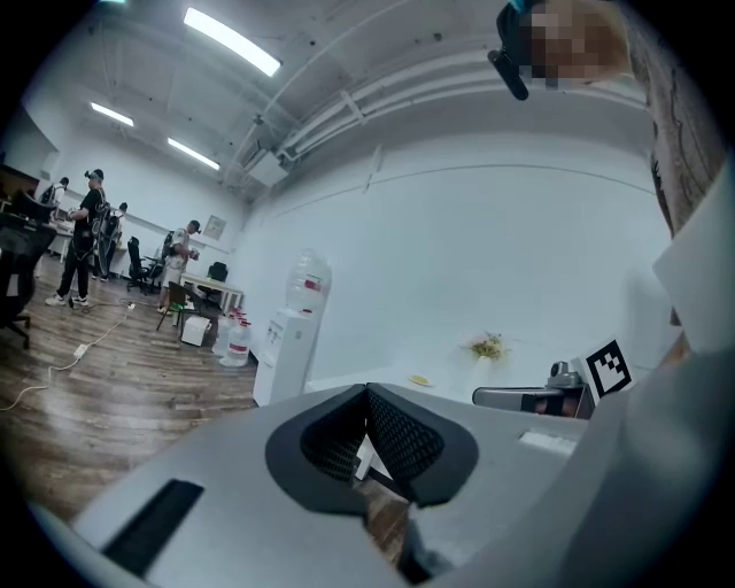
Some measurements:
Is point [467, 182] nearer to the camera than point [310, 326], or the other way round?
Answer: point [467, 182]
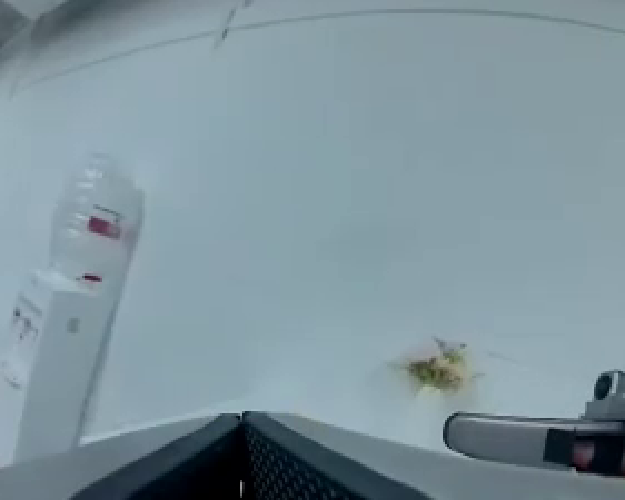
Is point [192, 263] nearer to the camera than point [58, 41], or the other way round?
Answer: point [192, 263]
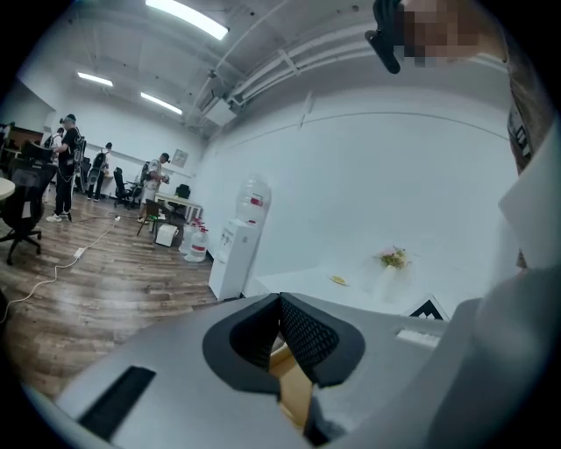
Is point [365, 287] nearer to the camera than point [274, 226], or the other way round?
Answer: point [365, 287]
